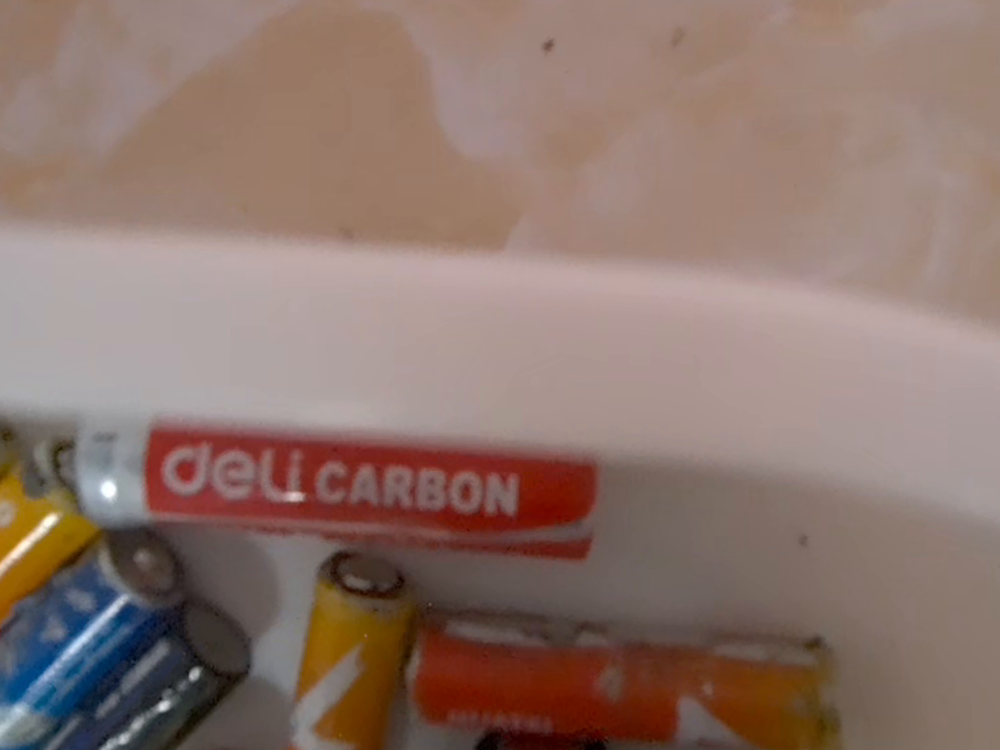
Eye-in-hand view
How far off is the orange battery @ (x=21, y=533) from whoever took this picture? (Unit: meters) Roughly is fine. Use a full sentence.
In this image, the depth of the orange battery @ (x=21, y=533) is roughly 0.09 m.
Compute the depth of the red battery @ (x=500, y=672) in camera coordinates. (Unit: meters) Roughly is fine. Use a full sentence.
The camera sees the red battery @ (x=500, y=672) at a depth of 0.09 m.
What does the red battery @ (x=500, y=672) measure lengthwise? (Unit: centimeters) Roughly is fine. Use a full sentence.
The length of the red battery @ (x=500, y=672) is about 4 cm.
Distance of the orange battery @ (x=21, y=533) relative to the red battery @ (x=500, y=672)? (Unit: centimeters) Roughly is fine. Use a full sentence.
The segment joining the red battery @ (x=500, y=672) and the orange battery @ (x=21, y=533) has a length of 5 cm.
